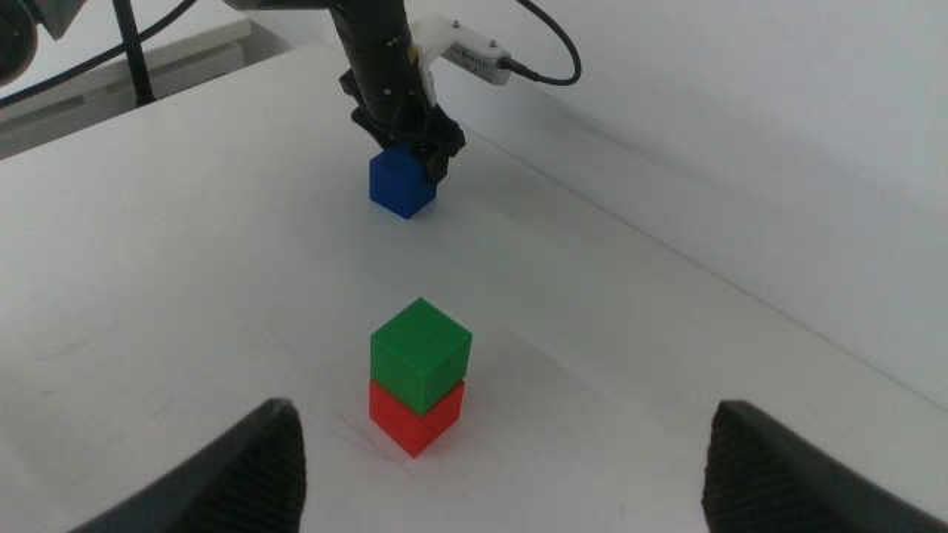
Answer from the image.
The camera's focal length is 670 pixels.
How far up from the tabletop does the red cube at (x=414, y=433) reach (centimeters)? 5.6 cm
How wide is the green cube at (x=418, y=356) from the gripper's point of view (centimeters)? 7.0 cm
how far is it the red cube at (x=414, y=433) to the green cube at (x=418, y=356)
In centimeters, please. 8.0 cm
